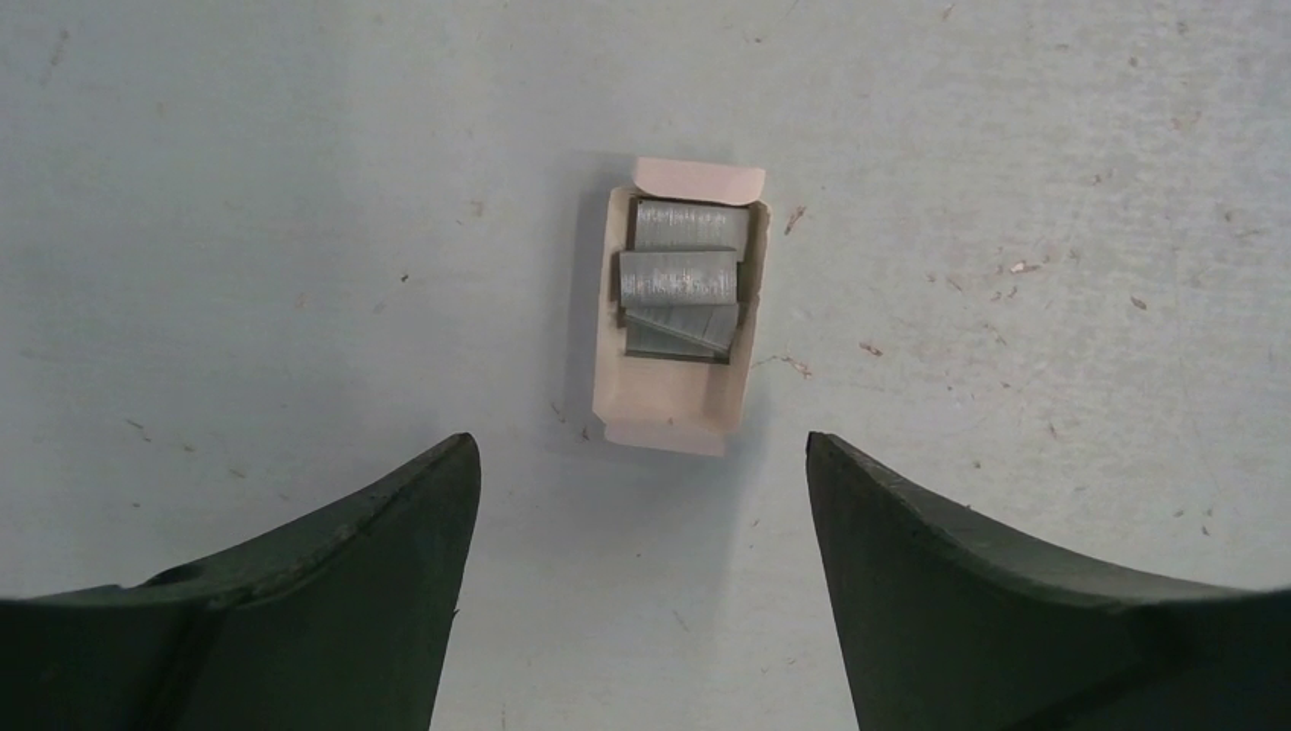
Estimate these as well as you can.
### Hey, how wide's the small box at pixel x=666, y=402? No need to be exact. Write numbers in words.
Thirty-seven millimetres

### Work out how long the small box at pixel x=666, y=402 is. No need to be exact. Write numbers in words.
Sixty-eight millimetres

